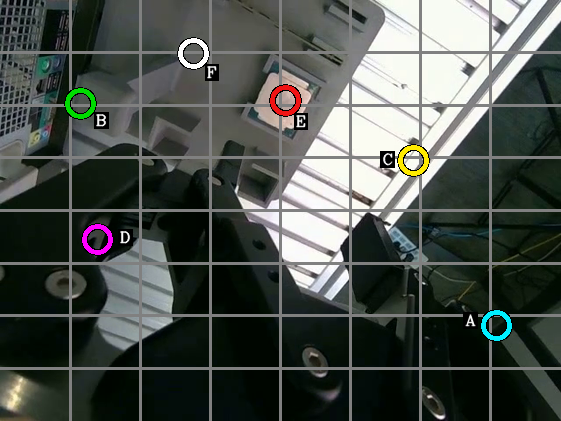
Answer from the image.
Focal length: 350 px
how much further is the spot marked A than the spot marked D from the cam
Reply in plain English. Around 153.6 cm deeper.
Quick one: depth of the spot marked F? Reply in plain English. Estimated at 30.9 cm.
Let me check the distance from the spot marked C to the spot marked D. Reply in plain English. It comes to 33.9 cm.
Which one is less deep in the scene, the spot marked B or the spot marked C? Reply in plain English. The spot marked B is closer.
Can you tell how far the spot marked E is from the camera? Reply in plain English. It's roughly 31.4 cm from the lens.
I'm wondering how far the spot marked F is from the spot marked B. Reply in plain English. That's roughly 14.4 cm.
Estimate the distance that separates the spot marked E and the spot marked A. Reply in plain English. They're about 177.8 cm apart.
